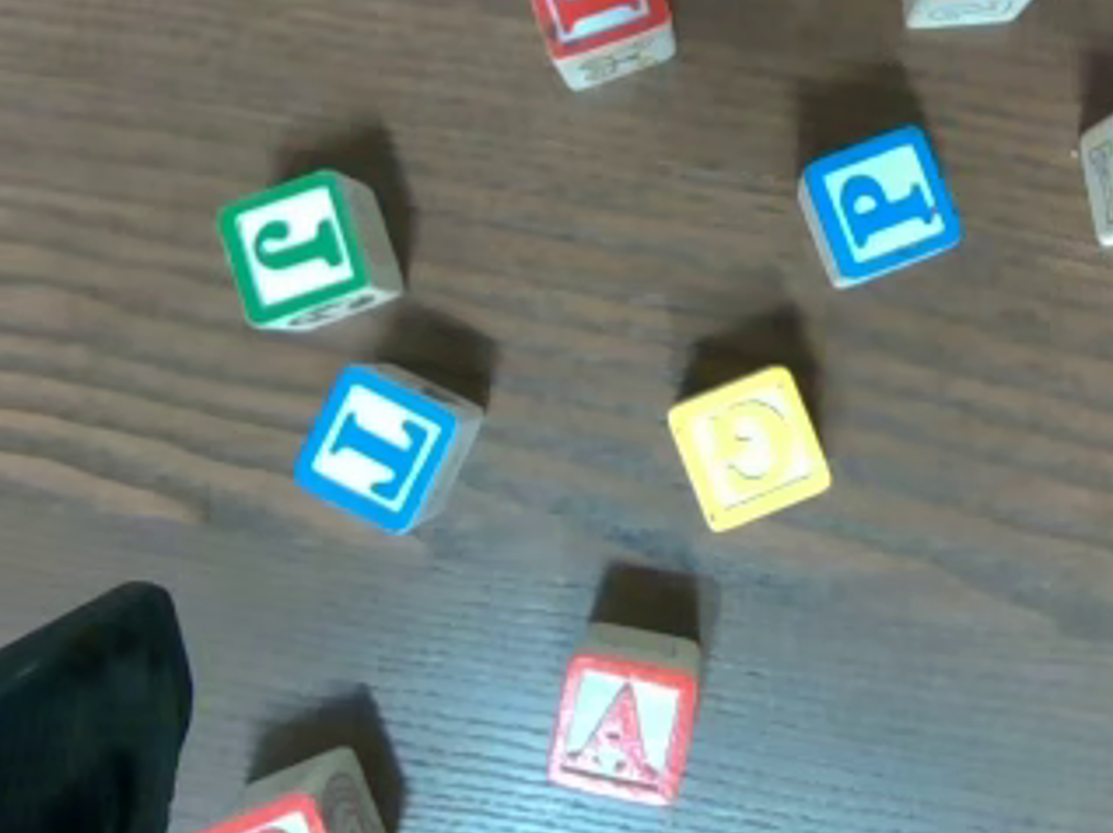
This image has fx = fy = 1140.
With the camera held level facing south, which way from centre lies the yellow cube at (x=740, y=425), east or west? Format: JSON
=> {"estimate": "west"}
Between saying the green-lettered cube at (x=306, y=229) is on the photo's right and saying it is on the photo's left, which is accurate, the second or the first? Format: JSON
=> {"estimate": "the second"}
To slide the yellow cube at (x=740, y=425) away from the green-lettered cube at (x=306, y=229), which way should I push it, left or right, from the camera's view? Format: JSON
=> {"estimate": "right"}
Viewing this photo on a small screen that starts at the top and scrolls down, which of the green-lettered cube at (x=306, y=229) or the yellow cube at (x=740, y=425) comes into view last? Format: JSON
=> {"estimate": "the yellow cube"}
